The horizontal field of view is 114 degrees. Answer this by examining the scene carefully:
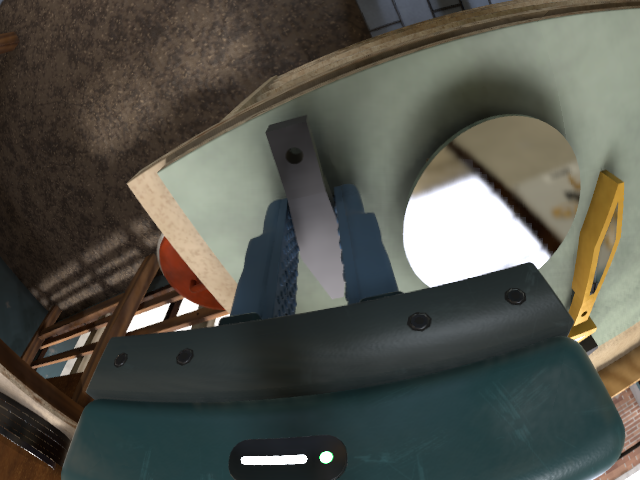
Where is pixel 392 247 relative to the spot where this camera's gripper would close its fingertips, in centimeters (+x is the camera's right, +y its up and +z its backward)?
(4.2, -1.8, -2.3)

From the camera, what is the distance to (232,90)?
922 mm

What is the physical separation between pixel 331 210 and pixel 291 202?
0.02 meters

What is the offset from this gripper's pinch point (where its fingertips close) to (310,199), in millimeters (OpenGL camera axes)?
(-2, 2, 20)

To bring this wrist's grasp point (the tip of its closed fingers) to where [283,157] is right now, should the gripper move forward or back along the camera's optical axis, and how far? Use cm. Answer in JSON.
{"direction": "back", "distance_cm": 3.1}

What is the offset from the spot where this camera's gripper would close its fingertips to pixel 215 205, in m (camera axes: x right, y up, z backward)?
(-0.051, 0.003, -0.005)

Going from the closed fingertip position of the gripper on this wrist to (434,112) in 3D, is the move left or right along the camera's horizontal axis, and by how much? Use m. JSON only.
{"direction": "right", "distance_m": 0.054}

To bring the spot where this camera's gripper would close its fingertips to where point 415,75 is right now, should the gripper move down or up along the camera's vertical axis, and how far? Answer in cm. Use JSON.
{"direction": "up", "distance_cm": 5.7}

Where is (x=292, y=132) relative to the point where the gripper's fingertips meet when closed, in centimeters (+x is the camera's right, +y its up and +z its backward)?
(-0.8, 2.6, 3.7)

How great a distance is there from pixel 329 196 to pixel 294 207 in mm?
16

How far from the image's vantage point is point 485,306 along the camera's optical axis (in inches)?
2.22

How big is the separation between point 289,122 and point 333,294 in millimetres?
87

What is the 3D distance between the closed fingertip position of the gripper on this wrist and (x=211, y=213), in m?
0.06

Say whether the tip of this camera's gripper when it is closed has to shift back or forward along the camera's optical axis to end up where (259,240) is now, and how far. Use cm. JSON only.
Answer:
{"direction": "back", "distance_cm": 3.1}

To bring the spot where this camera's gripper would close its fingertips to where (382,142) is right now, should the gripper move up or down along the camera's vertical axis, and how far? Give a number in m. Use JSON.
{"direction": "up", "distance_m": 0.030}

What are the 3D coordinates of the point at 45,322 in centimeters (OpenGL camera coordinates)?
(-160.1, -48.1, -136.1)

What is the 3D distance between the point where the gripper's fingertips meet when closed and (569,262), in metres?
0.19

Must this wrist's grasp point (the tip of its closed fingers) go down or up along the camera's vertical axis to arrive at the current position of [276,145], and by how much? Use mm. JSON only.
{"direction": "up", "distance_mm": 22}

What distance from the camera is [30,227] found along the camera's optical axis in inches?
46.24

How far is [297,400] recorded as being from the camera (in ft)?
0.17
